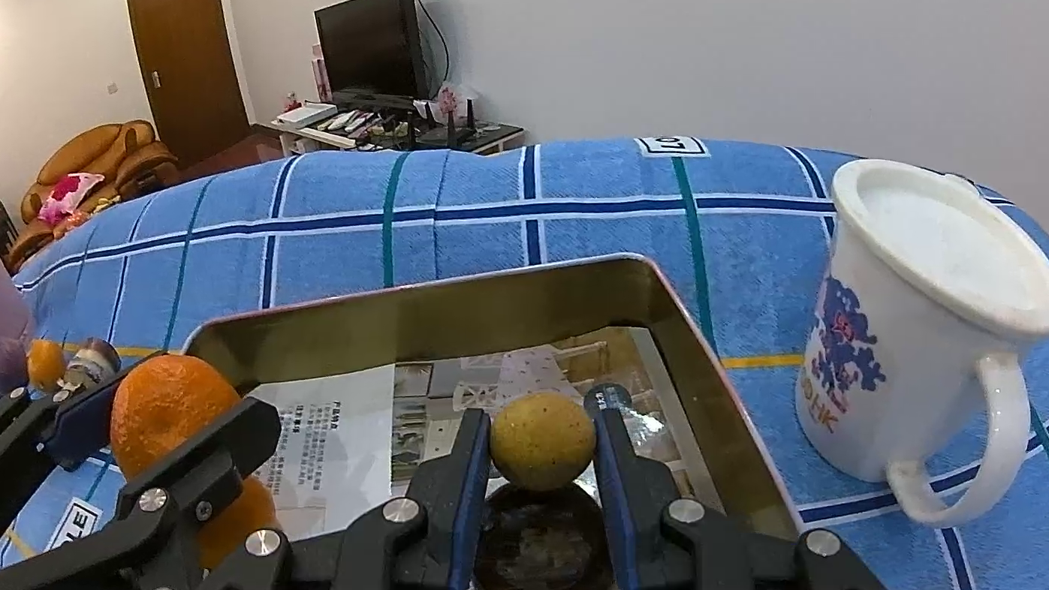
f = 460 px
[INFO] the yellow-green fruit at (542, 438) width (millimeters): 26
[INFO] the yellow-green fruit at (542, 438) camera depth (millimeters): 106
